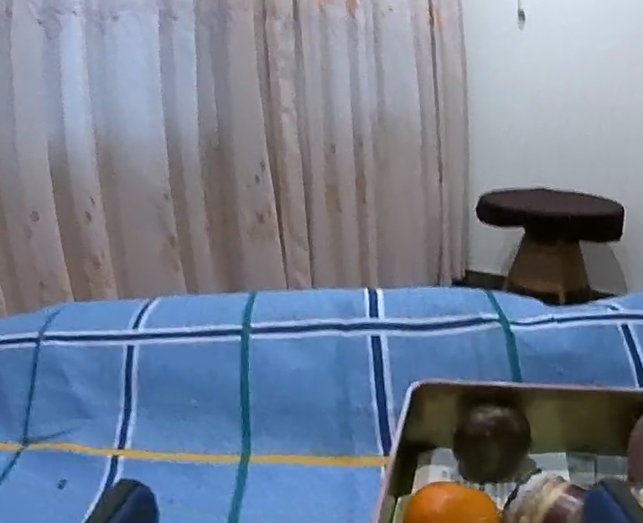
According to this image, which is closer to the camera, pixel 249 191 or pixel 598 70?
pixel 249 191

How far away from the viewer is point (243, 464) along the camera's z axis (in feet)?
0.851

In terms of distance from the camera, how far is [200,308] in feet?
1.085

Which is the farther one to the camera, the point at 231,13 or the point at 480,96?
the point at 480,96

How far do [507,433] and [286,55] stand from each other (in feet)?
4.472

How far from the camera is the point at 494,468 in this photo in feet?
0.732

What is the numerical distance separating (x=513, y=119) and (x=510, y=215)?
72.5cm

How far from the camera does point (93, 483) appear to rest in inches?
9.82

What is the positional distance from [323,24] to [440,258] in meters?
1.237

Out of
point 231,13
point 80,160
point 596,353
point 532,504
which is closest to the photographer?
point 532,504

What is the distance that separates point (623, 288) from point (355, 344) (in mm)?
2350

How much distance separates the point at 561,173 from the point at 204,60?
175.0cm

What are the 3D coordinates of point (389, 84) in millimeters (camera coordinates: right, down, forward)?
(252, -699, 1919)

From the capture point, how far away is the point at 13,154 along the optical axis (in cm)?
85.9

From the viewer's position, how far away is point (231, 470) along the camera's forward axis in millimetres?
256

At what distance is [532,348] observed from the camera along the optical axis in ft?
0.883

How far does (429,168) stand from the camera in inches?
84.93

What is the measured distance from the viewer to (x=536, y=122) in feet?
7.356

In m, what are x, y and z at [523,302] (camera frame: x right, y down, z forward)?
(0.128, 0.024, 0.308)

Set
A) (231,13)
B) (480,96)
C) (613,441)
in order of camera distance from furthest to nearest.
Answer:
(480,96)
(231,13)
(613,441)

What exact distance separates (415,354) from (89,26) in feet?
3.503

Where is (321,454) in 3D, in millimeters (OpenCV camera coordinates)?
(-1, 104, 263)

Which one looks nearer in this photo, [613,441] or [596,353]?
[613,441]
